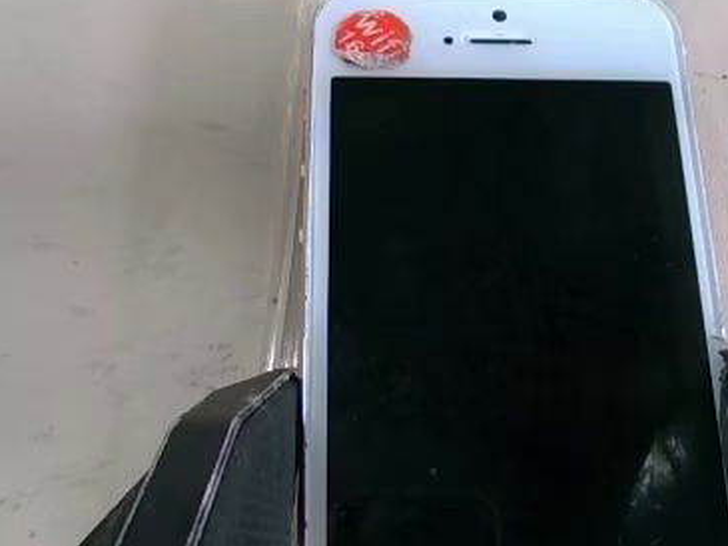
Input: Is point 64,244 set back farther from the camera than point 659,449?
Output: yes
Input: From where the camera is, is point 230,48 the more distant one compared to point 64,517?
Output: yes
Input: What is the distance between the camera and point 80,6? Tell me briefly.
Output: Close to 13.3 centimeters.
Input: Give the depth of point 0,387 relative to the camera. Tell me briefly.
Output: Depth: 11.2 centimeters.
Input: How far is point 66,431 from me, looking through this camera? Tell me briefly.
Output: Depth: 10.9 centimeters.
